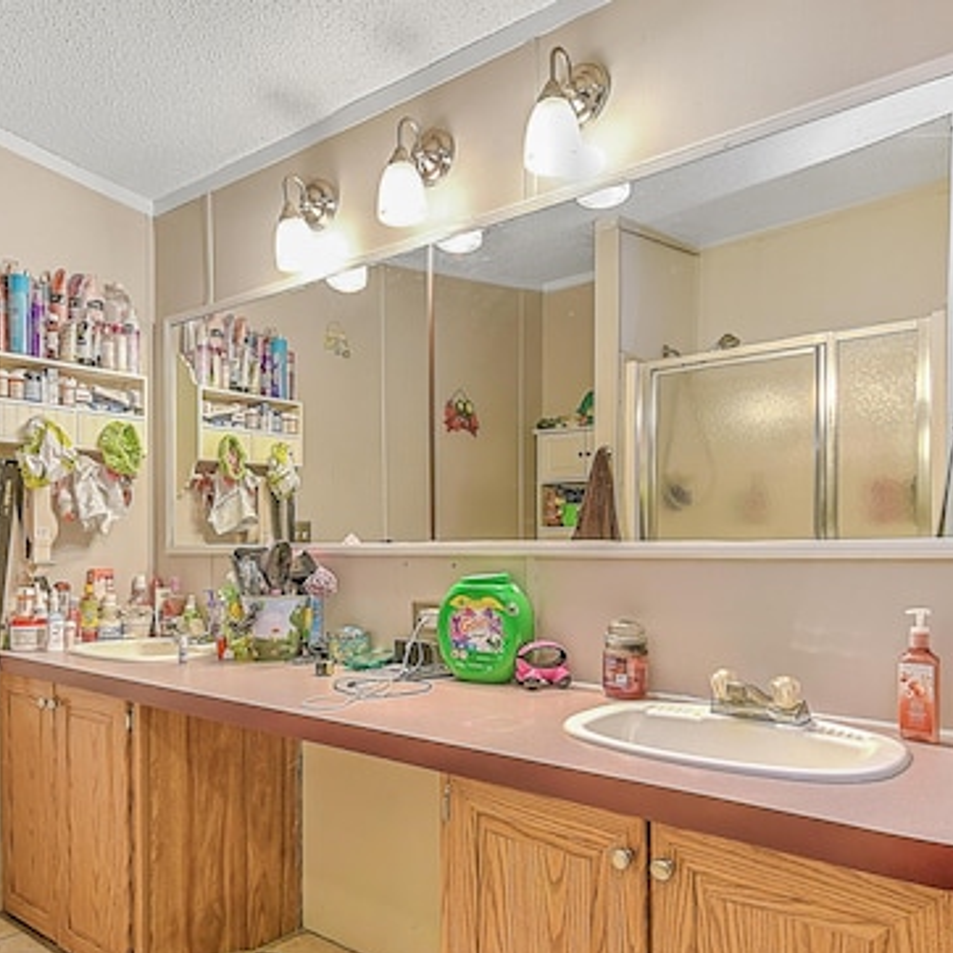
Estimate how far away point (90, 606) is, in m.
2.65
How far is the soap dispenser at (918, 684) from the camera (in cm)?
129.0
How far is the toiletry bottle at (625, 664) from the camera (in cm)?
163.8
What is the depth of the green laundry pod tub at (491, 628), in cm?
185.6
